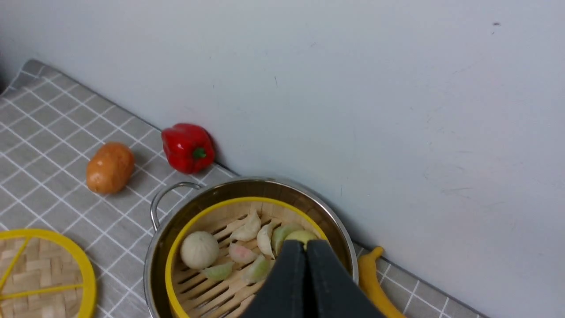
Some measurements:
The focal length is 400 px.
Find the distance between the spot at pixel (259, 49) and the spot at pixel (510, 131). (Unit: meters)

0.298

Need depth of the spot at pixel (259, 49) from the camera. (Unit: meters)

0.504

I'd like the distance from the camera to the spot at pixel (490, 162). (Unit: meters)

0.424

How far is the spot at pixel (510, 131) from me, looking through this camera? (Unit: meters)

0.388

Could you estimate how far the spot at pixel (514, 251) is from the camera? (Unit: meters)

0.491

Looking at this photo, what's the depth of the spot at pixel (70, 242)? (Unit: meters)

0.628

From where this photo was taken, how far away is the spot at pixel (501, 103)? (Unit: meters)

0.374

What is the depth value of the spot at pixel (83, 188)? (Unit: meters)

0.716

